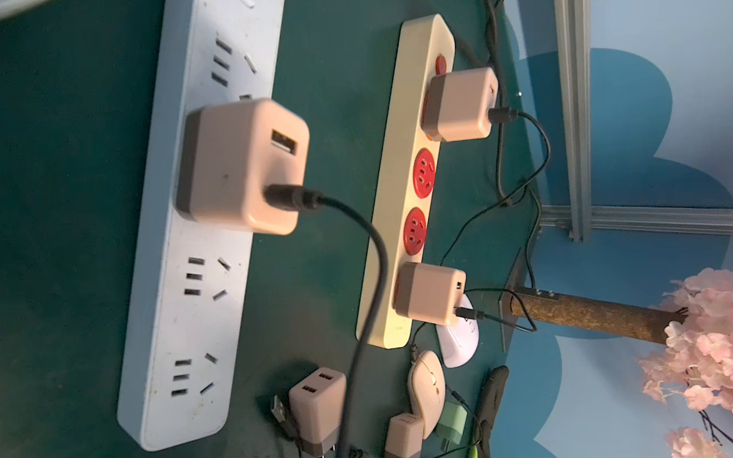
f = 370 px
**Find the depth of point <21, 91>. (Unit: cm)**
Looks like 12.7 cm.

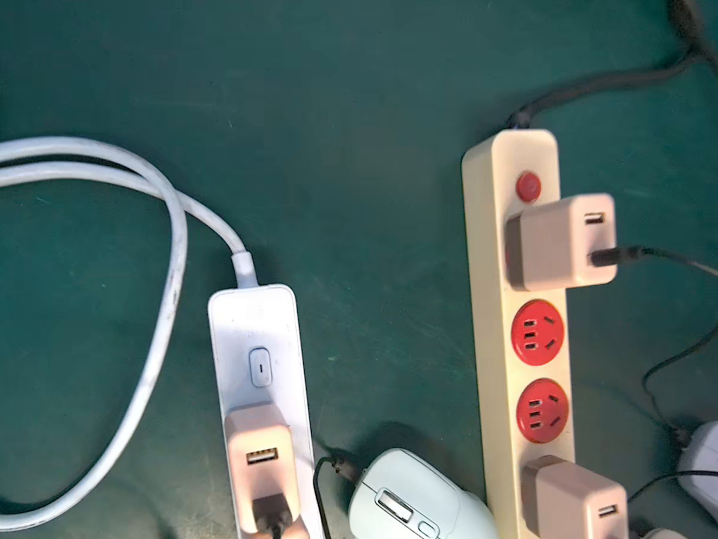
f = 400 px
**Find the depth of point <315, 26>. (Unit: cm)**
Looks like 24.4 cm.

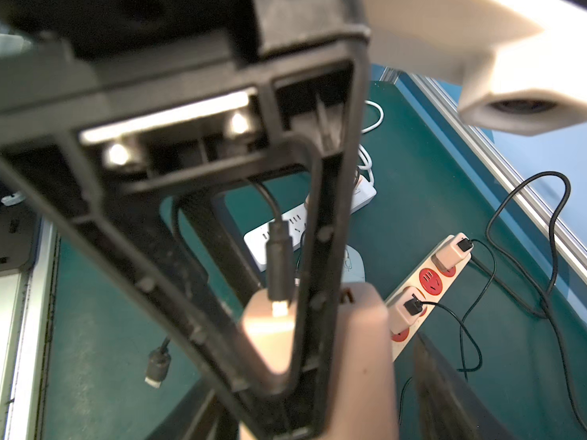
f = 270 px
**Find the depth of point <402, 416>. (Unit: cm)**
Looks like 30.2 cm.

